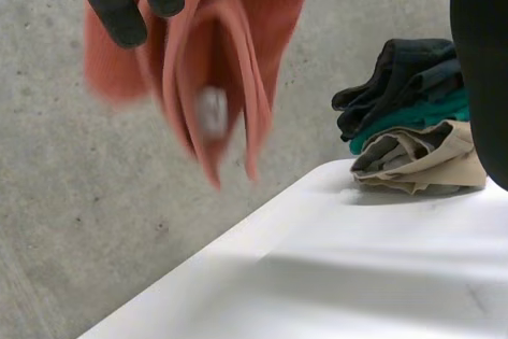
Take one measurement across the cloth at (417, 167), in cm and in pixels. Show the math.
Physical size ~ 9.0 cm
Edges: (414, 130), (420, 190)
Size in the image = sqrt((420 - 414)**2 + (190 - 130)**2) = 60 px
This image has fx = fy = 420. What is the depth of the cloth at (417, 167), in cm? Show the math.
Distance from the camera = focal length * physical size / size in the image = 420 * 9.0 / 60 = 63.0 cm
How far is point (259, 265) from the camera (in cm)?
61.7
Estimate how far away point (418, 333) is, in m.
0.375
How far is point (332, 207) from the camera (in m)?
0.729
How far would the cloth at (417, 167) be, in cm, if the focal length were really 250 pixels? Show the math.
Distance from the camera = focal length * physical size / size in the image = 250 * 9.0 / 60 = 37.5 cm
